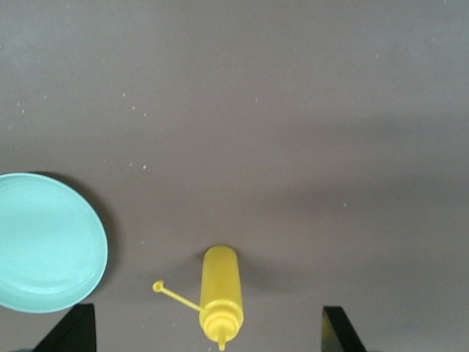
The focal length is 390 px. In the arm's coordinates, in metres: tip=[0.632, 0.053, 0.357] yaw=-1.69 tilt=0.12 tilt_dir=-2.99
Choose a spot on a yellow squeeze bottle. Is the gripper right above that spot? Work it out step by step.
Yellow squeeze bottle: at (219, 310)
Going straight down, the gripper lands at: (219, 156)
Gap right in the image ≈ -0.002 m
Gap up in the image ≈ -0.138 m
Image right, in the arm's axes = (cos(yaw), sin(yaw)) = (cos(-1.69), sin(-1.69)) = (-0.119, -0.993)
Image up, in the arm's axes = (-sin(yaw), cos(yaw)) = (0.993, -0.119)
Move = gap right * image right + gap up * image up = -0.002 * (-0.119, -0.993) + (-0.138) * (0.993, -0.119) = (-0.137, 0.018) m
Goal = tip + move = (0.632, 0.053) + (-0.137, 0.018) = (0.495, 0.071) m
Length of the move = sqrt((-0.137)^2 + 0.018^2) = 0.138 m
Lined up (within 0.02 m)? 0.138 >= 0.02, so no
